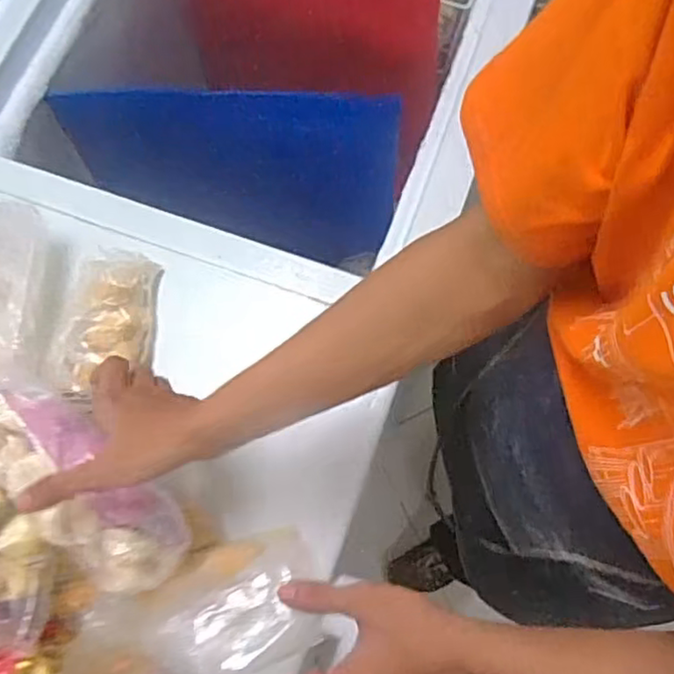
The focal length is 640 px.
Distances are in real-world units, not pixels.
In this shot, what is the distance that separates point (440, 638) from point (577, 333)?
0.224 m

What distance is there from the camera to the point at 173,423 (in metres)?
0.475

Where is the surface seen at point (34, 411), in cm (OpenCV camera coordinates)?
(-24.8, 6.2, 56.0)

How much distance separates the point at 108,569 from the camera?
53.7 cm

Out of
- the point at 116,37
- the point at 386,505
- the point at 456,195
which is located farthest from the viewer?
the point at 386,505

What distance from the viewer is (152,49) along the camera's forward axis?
3.571ft

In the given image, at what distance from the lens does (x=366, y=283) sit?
45.3cm

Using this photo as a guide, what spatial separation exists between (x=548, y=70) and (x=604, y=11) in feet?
0.137

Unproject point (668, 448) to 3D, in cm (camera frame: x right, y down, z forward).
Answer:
(19.0, 6.3, 35.1)

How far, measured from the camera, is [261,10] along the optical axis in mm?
1045

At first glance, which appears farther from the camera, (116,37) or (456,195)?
(116,37)

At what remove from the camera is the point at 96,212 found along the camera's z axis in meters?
0.754

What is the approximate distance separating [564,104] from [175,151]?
739mm

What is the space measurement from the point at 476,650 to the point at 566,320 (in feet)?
0.740

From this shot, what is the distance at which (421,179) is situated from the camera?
0.830m

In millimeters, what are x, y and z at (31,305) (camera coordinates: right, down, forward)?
(-292, -30, 652)

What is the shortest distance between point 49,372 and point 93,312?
71 mm

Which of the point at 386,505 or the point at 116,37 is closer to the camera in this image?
the point at 116,37

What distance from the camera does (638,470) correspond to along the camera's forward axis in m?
0.366

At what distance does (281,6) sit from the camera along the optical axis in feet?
3.373

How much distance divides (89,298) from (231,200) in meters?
0.378

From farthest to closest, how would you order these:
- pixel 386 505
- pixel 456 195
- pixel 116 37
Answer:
pixel 386 505, pixel 116 37, pixel 456 195
